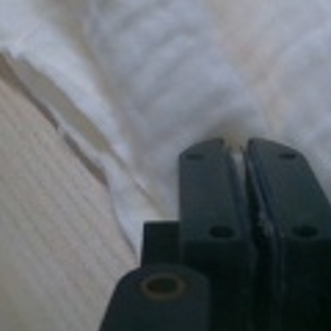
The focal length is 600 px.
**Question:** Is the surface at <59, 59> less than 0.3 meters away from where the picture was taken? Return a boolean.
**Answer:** True

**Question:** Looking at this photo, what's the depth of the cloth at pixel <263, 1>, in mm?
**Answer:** 121 millimeters

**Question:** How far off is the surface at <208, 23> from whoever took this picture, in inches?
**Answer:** 4.8 inches

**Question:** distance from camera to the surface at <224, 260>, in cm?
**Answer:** 7.6 centimeters

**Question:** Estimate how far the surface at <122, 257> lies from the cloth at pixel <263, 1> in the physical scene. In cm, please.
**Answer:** 5.9 centimeters

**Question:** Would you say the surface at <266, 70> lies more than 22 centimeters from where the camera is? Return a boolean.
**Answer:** False

